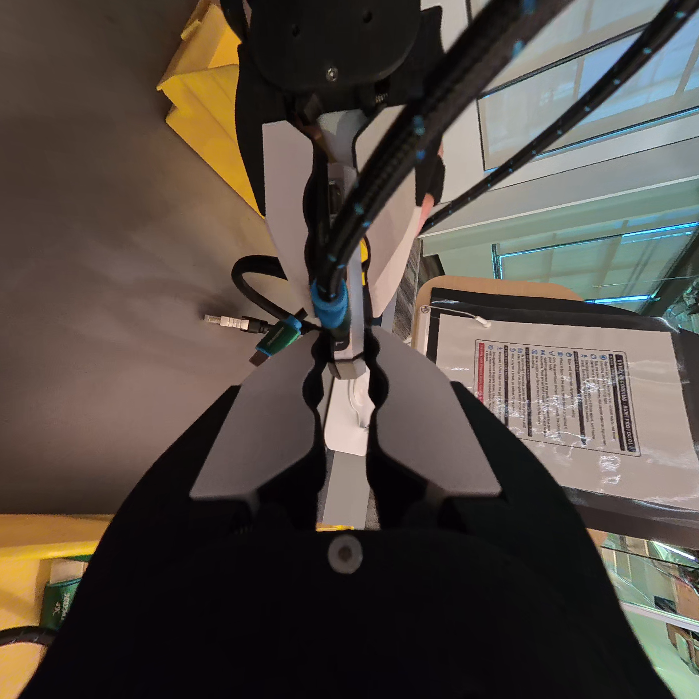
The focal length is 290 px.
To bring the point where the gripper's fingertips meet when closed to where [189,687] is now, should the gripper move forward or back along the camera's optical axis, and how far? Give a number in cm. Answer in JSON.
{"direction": "back", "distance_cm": 10.8}

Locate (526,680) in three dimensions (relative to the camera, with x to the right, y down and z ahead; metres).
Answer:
(0.023, 0.043, 0.038)

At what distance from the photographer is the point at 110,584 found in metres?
0.05

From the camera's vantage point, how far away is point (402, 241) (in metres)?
0.14

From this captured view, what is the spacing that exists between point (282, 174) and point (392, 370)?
0.357 feet

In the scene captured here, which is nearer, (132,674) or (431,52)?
(132,674)

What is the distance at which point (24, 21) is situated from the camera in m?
0.18

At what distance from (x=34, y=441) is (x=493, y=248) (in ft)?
15.01

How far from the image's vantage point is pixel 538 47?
213.4 centimetres

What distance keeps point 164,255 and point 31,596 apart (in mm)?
238

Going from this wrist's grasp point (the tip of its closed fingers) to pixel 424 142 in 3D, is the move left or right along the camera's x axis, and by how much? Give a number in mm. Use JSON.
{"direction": "right", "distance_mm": 17}

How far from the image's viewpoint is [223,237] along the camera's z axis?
0.29m

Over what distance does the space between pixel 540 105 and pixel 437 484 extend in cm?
354.0

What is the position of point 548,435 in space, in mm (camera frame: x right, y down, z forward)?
(241, 104, 355)

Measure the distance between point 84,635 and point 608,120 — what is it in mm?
3858

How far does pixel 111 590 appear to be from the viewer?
1.94 inches

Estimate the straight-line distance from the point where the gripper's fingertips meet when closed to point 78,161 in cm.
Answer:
22.5

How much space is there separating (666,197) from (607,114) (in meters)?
0.93

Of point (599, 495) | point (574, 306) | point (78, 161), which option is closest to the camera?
point (78, 161)

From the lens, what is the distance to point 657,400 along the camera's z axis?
1.136 feet

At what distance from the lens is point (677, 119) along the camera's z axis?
91.80 inches

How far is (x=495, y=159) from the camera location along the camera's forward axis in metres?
2.91

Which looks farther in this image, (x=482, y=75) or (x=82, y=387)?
(x=82, y=387)

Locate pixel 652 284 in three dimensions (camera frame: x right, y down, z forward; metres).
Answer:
(4.289, -0.925, 4.150)

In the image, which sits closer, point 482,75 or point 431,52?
point 482,75

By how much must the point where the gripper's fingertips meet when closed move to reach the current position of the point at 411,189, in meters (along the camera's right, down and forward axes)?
(0.029, -0.064, -0.015)

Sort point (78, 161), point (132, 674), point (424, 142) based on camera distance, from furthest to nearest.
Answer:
point (78, 161) → point (424, 142) → point (132, 674)
